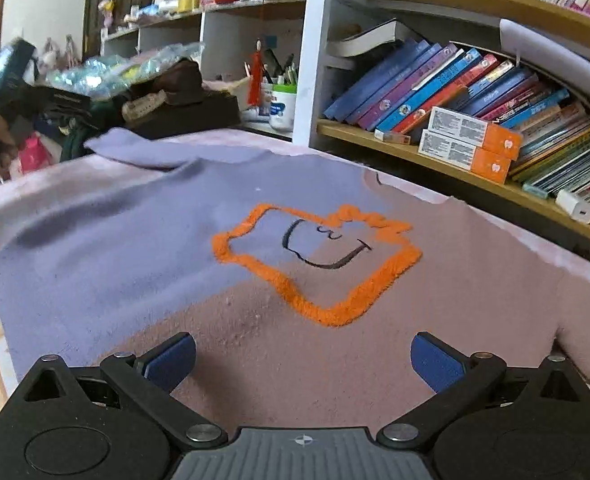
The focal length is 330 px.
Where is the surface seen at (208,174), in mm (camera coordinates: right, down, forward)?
(-98, -75, 370)

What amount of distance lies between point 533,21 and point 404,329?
514mm

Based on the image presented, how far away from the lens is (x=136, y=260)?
22.5 cm

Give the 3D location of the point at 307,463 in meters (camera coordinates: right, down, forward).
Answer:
(0.002, 0.037, 0.047)

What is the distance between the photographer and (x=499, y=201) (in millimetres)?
442

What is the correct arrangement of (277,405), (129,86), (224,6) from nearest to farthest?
(277,405), (129,86), (224,6)

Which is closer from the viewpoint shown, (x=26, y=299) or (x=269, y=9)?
(x=26, y=299)

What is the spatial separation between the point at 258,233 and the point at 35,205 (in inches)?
10.98

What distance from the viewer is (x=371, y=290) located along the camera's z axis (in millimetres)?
218

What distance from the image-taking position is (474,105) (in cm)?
45.8

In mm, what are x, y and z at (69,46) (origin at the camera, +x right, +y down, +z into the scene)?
(-1691, -1478, 1782)

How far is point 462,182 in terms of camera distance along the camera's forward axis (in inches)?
18.85

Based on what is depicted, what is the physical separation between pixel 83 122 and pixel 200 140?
241mm

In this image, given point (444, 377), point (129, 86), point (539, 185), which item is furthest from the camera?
point (129, 86)

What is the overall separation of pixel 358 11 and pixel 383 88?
0.195 metres

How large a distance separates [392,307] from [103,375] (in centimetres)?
17.4

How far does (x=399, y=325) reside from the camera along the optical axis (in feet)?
0.631

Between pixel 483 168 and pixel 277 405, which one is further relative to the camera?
pixel 483 168

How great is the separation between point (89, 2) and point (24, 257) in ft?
8.689

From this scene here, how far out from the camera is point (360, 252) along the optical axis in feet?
0.820

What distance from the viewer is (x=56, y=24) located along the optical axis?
1.609 metres

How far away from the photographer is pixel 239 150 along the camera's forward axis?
1.617ft

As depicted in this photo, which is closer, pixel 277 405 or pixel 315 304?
pixel 277 405
